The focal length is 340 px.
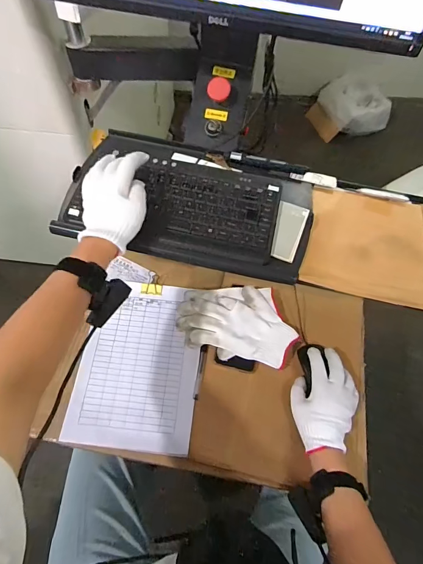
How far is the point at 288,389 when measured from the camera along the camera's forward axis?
22.97 inches

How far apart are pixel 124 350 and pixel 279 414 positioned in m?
0.296

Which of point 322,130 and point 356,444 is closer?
point 356,444

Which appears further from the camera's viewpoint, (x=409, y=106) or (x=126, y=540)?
(x=409, y=106)

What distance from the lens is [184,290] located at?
66.9cm

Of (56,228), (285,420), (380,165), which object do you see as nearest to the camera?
(56,228)

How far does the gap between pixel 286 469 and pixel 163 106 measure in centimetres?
133.9

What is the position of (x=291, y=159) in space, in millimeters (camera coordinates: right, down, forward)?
(454, -697, 1933)

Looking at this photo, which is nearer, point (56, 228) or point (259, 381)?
point (56, 228)

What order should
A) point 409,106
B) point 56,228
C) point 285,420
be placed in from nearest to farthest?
1. point 56,228
2. point 285,420
3. point 409,106

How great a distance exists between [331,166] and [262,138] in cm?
129.1

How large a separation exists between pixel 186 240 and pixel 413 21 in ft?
1.322

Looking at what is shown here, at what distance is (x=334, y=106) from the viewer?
1.695 meters

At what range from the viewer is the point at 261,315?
0.633m

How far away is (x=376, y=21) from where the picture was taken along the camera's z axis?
17.16 inches

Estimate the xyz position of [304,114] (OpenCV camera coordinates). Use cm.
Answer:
(49.3, -88.8, 179.8)

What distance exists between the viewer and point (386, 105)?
5.270 ft

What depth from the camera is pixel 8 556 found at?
24.4 cm

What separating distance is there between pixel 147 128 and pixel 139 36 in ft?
2.565

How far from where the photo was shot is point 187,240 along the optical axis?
49.9 centimetres

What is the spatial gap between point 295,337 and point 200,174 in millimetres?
325

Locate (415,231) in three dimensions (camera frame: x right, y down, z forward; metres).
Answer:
(0.327, -0.081, 0.543)

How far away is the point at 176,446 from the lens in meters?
0.548
